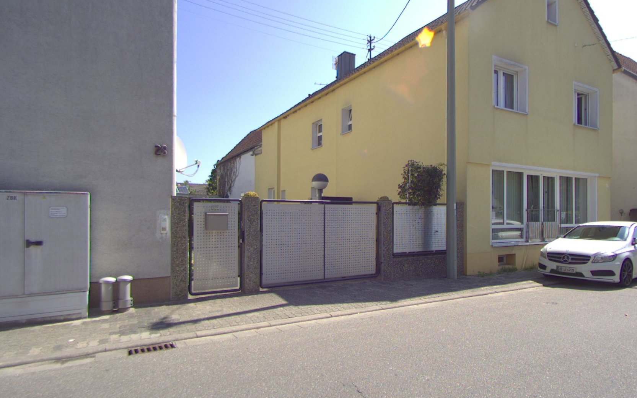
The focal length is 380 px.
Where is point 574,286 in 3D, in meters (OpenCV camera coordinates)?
(5.51, 1.81, 7.95)

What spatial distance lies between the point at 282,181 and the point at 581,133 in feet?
44.0

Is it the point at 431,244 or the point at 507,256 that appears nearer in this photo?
the point at 431,244

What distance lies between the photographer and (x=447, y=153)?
362 inches

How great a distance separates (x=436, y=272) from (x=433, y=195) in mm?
1853

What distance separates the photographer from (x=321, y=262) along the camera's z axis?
25.8ft

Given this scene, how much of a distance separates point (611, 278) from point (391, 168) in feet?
21.2

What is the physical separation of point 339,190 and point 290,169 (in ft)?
16.8

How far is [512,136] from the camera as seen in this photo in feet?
35.2

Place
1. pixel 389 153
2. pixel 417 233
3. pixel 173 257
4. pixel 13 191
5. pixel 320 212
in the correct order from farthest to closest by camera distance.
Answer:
pixel 389 153
pixel 417 233
pixel 320 212
pixel 173 257
pixel 13 191

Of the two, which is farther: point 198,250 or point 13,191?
point 198,250

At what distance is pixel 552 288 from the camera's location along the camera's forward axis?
761 cm

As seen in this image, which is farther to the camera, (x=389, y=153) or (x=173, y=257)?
(x=389, y=153)

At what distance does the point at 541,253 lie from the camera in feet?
30.3

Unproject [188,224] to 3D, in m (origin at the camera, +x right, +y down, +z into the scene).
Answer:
(-2.28, 0.44, 6.64)

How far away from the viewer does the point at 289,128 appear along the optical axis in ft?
65.0

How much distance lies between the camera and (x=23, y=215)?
514 cm

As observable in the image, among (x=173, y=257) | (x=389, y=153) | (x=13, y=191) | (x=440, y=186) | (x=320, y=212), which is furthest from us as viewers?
(x=389, y=153)

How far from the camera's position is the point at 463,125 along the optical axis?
9881mm

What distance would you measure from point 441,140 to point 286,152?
36.0ft

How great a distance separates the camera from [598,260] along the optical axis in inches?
323

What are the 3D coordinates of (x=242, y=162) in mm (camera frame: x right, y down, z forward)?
(-5371, -2480, 26808)

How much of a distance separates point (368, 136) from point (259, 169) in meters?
11.5
